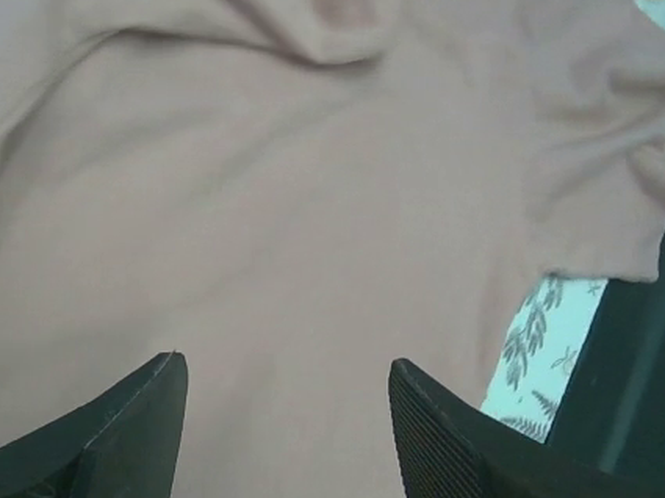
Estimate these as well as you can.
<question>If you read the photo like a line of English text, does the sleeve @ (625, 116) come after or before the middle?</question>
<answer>after</answer>
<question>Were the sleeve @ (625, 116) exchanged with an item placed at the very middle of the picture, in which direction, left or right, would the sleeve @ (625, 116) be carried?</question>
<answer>left</answer>
